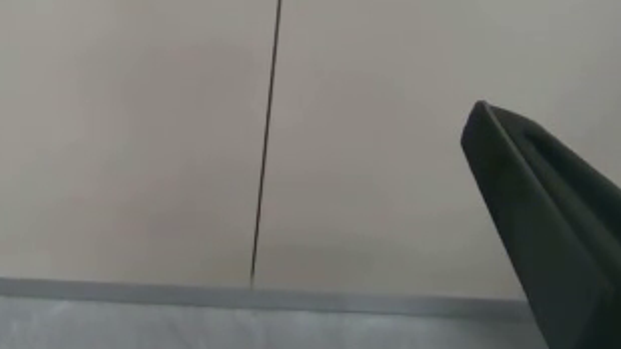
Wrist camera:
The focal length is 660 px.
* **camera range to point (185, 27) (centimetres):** 49.0
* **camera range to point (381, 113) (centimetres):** 56.7
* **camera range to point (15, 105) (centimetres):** 52.4
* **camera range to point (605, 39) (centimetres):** 53.2
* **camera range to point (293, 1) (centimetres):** 48.5
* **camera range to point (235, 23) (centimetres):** 49.3
